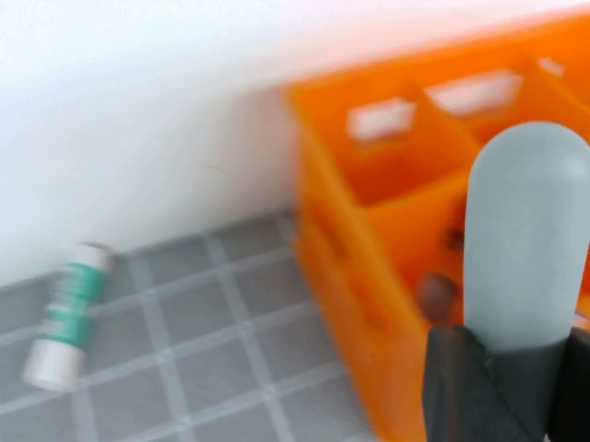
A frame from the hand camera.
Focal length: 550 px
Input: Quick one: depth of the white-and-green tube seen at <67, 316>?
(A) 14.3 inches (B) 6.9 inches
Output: A
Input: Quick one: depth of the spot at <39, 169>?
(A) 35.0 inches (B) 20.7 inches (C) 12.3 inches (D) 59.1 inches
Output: C
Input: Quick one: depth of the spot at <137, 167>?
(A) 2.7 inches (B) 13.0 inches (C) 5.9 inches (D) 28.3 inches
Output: B
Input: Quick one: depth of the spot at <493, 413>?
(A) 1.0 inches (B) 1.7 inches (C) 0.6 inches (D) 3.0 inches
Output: D
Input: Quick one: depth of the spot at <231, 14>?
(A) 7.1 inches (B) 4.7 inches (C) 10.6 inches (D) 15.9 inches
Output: C
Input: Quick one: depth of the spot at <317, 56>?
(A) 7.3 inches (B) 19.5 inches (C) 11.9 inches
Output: C
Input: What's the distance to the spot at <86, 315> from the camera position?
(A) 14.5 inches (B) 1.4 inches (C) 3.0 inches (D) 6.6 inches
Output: A
